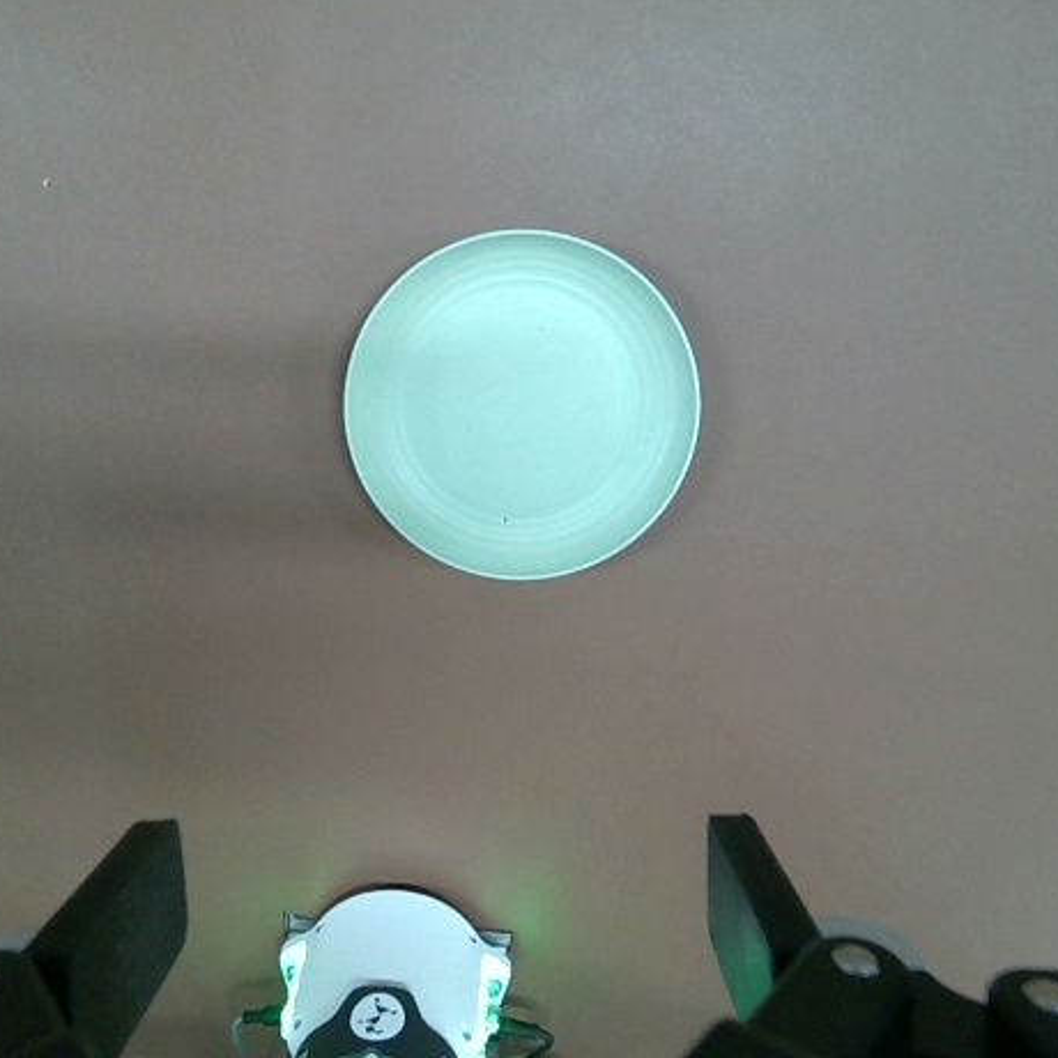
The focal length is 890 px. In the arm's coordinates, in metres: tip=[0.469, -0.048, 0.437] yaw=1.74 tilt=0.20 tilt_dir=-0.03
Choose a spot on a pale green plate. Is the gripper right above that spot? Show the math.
Pale green plate: pixel (523, 378)
Where the gripper would land: (507, 397)
Gap right in the image ≈ 0.010 m
Gap up in the image ≈ 0.011 m
Image right, in the arm's axes = (cos(yaw), sin(yaw)) = (cos(1.74), sin(1.74)) = (-0.168, 0.986)
Image up, in the arm's axes = (-sin(yaw), cos(yaw)) = (-0.986, -0.168)
Move = gap right × image right + gap up × image up = 0.010 × (-0.168, 0.986) + 0.011 × (-0.986, -0.168) = (-0.013, 0.008) m
Goal = tip + move = (0.469, -0.048) + (-0.013, 0.008) = (0.456, -0.040) m
Distance to move = √((-0.013)² + 0.008²) = 0.015 m
Lined up (within 0.02 m)? 0.015 < 0.02, so yes
